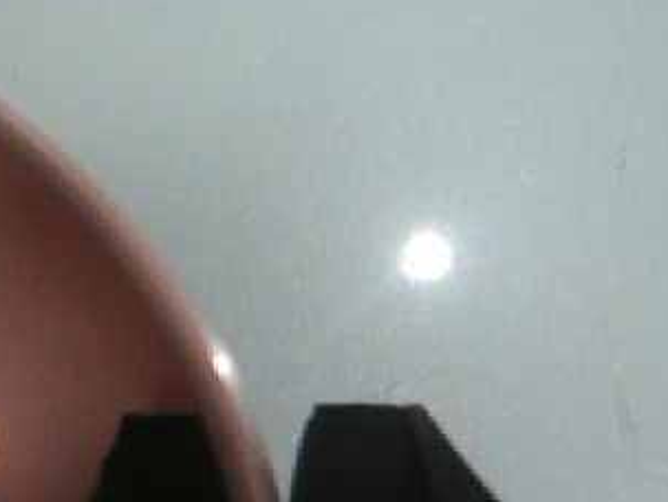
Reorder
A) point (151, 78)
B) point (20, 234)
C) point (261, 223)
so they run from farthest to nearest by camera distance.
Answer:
point (151, 78) → point (261, 223) → point (20, 234)

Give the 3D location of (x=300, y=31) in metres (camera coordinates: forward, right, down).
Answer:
(0.418, -0.013, -0.085)

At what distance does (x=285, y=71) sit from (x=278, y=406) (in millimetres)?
133

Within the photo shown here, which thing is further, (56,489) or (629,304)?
(629,304)

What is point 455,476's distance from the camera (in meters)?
0.102

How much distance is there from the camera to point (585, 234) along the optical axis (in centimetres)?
37.5

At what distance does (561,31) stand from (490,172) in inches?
2.75

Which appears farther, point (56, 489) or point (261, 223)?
point (261, 223)

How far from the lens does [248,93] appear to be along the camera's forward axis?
1.329 feet

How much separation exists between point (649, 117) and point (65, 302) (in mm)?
298

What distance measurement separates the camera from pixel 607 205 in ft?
1.247

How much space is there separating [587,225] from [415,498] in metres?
0.288

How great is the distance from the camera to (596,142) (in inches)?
15.44

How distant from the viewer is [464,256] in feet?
1.218

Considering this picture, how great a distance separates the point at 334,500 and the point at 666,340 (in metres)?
0.277

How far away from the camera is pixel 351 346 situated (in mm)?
356

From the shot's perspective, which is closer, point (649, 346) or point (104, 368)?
point (104, 368)

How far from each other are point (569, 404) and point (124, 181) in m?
0.170

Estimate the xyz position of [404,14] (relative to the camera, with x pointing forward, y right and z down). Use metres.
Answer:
(0.421, 0.027, -0.092)

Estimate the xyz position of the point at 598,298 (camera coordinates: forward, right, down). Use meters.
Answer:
(0.363, 0.086, 0.015)

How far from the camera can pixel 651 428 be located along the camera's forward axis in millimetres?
343

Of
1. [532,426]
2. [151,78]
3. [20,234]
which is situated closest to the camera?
[20,234]

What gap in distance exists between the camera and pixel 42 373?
5.78 inches
